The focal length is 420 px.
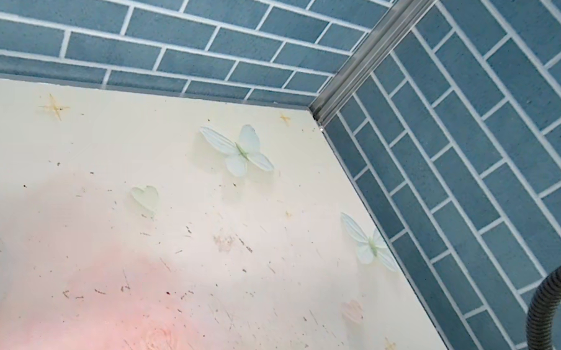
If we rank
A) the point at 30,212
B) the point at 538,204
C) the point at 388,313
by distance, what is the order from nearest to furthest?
the point at 30,212
the point at 388,313
the point at 538,204

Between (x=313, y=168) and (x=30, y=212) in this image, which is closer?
(x=30, y=212)

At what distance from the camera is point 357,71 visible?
2.638ft

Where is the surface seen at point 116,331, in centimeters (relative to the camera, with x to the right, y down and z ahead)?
(-14.5, 12.9, 33.4)

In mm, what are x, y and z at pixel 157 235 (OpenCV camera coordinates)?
(-132, 61, 427)

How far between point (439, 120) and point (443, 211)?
0.428 feet

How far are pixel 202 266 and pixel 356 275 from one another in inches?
9.83

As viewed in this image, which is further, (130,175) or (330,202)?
(330,202)

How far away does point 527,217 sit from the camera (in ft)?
2.118

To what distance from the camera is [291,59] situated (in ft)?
2.361

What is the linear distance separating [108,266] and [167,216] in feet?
0.320

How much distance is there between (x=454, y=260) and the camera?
703 mm

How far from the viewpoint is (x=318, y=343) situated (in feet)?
1.564

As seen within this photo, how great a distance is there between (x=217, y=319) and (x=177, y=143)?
0.226m

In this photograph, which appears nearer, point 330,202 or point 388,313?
point 388,313

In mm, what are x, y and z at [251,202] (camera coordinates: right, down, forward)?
(-41, 38, 553)

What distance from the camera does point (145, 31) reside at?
52.7cm

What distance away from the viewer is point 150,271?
1.293 ft

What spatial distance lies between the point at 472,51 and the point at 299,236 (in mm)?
356

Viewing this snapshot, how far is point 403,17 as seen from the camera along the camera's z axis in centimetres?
75.4

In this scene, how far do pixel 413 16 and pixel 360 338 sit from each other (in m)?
0.476

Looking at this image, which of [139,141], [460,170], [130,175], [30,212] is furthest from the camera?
[460,170]

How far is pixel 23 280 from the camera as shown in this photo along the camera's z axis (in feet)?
1.021
